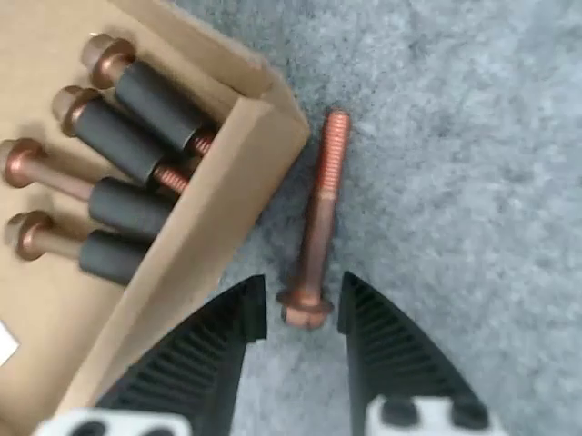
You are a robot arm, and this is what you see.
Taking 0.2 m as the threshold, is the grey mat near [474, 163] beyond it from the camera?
no
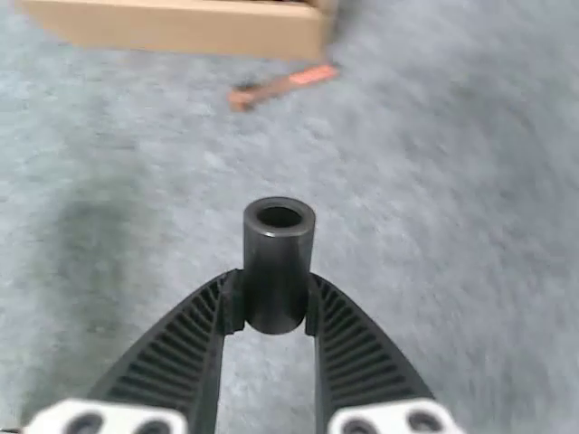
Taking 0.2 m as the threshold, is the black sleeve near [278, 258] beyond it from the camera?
no
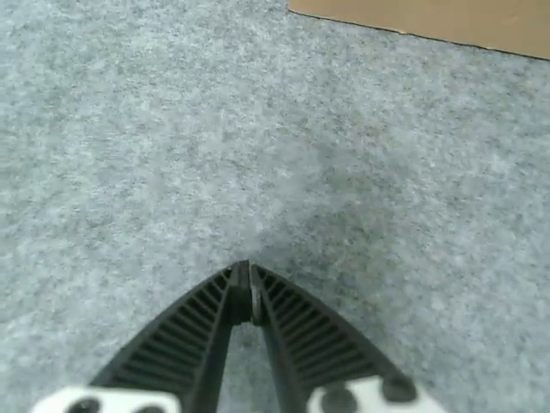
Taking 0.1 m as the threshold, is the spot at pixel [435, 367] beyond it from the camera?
yes
